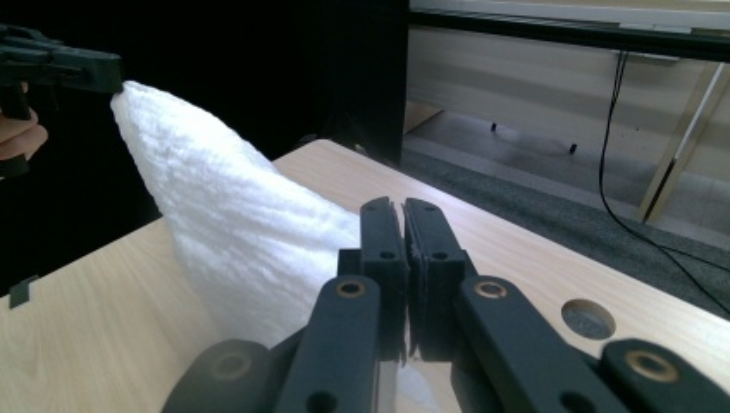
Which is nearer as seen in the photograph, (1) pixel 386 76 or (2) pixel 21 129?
(2) pixel 21 129

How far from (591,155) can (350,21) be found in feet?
4.139

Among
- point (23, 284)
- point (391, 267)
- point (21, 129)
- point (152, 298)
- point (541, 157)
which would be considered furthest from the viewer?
point (541, 157)

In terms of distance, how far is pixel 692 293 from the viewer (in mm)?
1122

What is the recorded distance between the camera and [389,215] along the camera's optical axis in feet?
0.314

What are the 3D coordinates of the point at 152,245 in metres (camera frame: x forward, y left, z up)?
(0.549, 0.312, -0.058)

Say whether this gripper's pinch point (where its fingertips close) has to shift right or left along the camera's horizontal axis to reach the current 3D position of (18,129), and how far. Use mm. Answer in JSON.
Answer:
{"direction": "left", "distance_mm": 280}

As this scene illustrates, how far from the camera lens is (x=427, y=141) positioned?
1.982 meters

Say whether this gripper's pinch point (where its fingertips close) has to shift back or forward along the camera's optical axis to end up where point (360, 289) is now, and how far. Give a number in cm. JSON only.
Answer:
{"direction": "back", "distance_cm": 4.4}

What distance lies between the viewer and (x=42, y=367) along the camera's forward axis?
406 mm

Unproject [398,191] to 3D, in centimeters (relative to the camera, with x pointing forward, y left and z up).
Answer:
(58.8, -5.4, 2.2)

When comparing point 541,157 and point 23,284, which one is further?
point 541,157

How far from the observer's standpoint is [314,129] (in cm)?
142.2

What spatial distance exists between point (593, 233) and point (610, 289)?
1099 millimetres

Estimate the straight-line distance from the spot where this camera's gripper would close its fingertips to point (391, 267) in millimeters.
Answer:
37

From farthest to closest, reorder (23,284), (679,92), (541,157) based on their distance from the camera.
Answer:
(541,157), (679,92), (23,284)

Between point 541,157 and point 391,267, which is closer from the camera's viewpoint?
point 391,267

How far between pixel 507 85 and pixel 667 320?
1.228 meters

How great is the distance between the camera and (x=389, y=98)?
151.0 centimetres

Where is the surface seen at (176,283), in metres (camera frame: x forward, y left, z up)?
(0.483, 0.244, -0.100)

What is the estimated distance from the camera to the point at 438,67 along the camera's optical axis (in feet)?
5.230

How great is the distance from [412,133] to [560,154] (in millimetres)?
749

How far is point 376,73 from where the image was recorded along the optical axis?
4.544ft

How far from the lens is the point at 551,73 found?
4.243 feet

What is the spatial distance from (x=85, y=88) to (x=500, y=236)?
17.88 inches

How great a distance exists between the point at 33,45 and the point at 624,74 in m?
1.411

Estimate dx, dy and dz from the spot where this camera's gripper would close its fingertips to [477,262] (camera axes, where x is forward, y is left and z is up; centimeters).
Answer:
(34.5, -13.0, -6.2)
